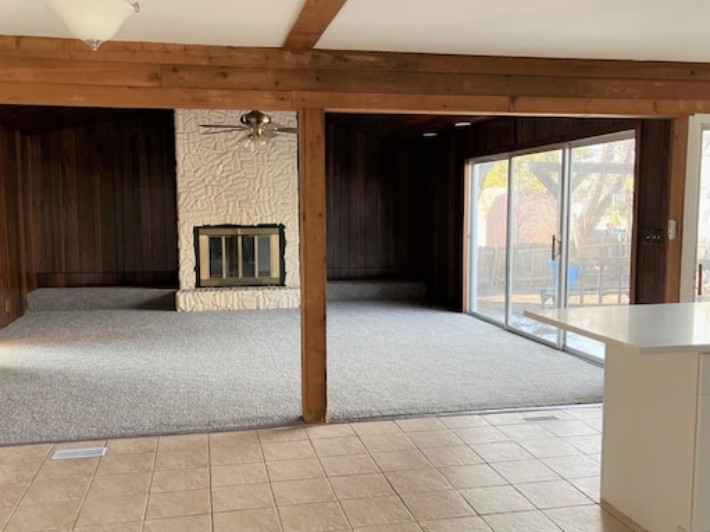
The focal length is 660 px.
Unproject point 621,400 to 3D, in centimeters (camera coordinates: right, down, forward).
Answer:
(114, 58, 285)

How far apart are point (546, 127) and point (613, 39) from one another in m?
2.41

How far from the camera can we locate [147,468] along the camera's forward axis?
331 cm

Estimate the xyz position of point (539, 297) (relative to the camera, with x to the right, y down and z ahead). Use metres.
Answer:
(1.81, 0.31, 6.53)

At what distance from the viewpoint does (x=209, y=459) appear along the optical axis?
135 inches

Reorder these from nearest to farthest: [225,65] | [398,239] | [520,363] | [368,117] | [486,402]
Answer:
[225,65] < [486,402] < [520,363] < [368,117] < [398,239]

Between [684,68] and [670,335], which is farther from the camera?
[684,68]

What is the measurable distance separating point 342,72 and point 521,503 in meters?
2.49

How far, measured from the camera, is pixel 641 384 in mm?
2738

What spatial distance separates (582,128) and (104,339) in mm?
4873

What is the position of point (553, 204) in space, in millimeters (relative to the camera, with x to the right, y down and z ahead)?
(1826, -562, 6152)

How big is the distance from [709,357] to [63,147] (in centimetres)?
857

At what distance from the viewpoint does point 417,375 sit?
514cm

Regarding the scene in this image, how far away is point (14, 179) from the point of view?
26.3 feet

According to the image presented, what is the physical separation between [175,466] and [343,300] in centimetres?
591

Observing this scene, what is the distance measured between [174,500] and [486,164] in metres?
5.68

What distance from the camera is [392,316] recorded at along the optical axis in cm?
794

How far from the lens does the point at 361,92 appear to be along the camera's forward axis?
12.7 feet

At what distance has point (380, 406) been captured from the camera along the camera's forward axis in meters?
4.35

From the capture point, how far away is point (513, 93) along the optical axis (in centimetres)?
406

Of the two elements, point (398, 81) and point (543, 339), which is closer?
point (398, 81)

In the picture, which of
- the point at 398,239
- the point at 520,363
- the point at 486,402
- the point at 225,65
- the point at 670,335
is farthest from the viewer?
the point at 398,239

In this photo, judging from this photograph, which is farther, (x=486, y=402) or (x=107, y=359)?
(x=107, y=359)
